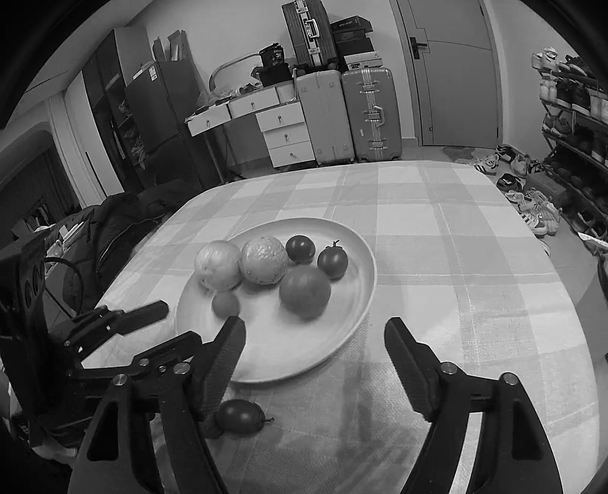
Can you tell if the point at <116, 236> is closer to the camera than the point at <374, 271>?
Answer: Nope
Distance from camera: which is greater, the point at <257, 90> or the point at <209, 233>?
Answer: That's the point at <257, 90>.
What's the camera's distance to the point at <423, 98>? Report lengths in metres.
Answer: Its depth is about 1.61 m.
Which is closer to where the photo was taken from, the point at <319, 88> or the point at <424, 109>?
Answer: The point at <319, 88> is closer.
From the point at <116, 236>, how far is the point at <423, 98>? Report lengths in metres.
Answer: ~2.47 m
